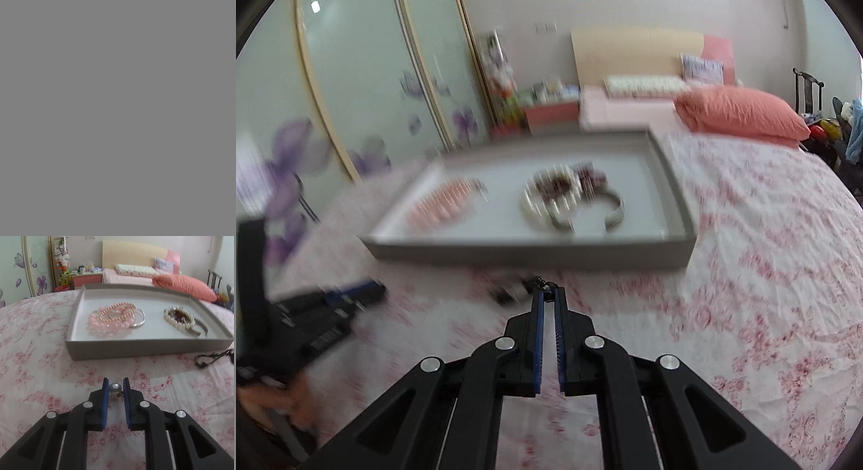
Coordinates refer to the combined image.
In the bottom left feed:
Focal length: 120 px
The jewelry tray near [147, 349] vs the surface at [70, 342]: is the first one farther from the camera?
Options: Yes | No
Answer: Yes
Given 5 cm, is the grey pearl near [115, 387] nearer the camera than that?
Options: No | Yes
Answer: No
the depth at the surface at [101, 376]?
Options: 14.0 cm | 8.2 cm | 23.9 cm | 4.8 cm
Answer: 14.0 cm
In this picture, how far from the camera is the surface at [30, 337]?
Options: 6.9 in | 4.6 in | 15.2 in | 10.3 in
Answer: 6.9 in
